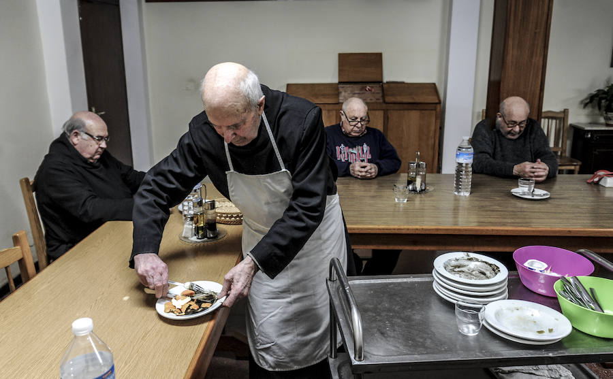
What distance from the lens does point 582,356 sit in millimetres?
1214

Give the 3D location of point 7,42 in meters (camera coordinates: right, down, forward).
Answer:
(-2.12, -1.04, 3.48)

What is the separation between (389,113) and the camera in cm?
537

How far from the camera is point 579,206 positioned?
2705 mm

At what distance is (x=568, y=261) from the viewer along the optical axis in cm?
165

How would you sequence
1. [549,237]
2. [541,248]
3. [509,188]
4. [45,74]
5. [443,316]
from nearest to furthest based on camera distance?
[443,316]
[541,248]
[549,237]
[509,188]
[45,74]

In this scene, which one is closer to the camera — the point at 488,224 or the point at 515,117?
the point at 488,224

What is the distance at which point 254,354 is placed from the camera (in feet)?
6.32

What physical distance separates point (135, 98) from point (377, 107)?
281 centimetres

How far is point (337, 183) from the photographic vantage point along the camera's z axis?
3.24m

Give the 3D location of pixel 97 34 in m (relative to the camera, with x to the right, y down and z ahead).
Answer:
(-2.12, -1.57, 4.99)

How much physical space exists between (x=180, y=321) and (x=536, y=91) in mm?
3504

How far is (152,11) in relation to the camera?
5730 mm

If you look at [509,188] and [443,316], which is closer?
[443,316]

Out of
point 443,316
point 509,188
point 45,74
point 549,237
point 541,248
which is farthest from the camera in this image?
point 45,74

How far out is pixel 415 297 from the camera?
1.52 m

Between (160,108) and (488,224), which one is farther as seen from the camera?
(160,108)

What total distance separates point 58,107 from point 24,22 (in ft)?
2.26

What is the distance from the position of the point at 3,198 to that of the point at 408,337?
3.23 metres

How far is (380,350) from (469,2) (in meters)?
5.00

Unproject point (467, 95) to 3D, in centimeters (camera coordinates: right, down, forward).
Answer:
(181, -105, 552)

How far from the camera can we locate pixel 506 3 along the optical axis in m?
3.86

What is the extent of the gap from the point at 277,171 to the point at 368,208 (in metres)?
1.04
